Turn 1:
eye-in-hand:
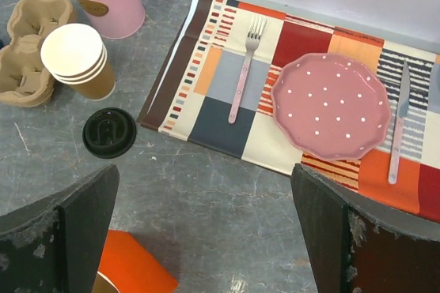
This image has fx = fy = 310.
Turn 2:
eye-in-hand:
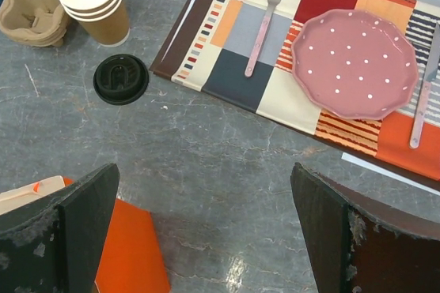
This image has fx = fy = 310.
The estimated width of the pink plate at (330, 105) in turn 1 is 19.0 cm.
